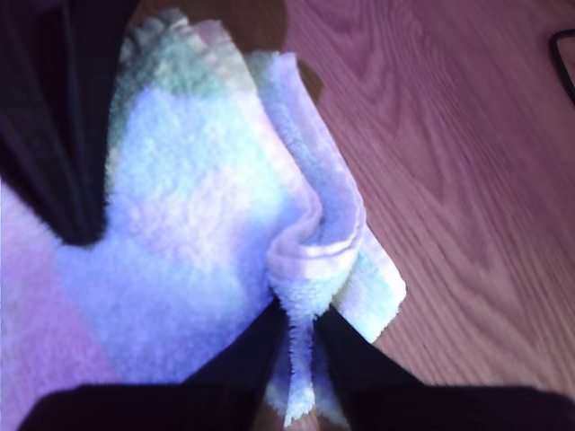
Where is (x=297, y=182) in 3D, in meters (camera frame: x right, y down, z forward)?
(0.002, -0.012, 0.143)

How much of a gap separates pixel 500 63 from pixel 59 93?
0.243 metres

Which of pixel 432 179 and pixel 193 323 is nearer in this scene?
pixel 193 323

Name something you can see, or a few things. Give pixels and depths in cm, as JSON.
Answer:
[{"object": "tea towel", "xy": [179, 225], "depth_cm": 12.8}]

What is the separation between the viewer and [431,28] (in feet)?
0.793

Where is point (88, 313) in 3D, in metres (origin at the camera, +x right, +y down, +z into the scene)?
(-0.058, 0.027, 0.115)

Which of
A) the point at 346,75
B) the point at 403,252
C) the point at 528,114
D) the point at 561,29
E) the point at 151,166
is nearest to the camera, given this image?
the point at 151,166

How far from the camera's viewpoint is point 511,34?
265mm

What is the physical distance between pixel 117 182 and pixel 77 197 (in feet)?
0.062

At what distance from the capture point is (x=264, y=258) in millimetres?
127

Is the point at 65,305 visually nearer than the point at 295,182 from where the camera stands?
Yes

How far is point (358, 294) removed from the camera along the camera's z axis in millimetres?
143

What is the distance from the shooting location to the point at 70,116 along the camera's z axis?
10.4 centimetres

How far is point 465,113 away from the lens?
0.219m

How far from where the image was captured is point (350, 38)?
0.217 m

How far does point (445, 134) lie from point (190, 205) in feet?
0.457

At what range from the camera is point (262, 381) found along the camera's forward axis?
80 mm

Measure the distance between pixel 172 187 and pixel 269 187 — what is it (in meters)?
0.032
